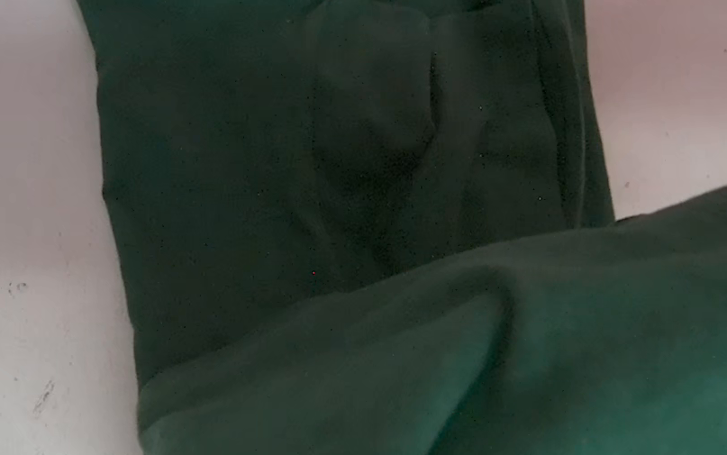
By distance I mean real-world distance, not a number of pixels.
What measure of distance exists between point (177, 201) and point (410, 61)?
5.14 inches

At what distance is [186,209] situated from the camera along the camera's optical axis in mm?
261

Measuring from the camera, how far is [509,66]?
1.098 feet

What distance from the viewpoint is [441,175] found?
0.29 meters

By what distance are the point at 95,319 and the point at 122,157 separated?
2.64 inches

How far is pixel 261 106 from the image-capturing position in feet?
0.92

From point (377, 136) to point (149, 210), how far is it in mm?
109

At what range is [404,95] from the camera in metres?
0.30

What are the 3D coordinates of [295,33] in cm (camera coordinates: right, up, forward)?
(-3.4, 8.6, 28.9)

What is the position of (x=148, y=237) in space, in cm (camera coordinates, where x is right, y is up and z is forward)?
(-9.5, -0.4, 25.5)

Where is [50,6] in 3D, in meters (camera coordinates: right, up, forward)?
(-0.144, 0.094, 0.264)

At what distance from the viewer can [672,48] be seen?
399mm

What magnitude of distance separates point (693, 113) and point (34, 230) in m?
0.37

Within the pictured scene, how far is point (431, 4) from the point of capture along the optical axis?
1.069ft

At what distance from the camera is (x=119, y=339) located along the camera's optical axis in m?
0.25

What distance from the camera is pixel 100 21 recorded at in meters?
0.26
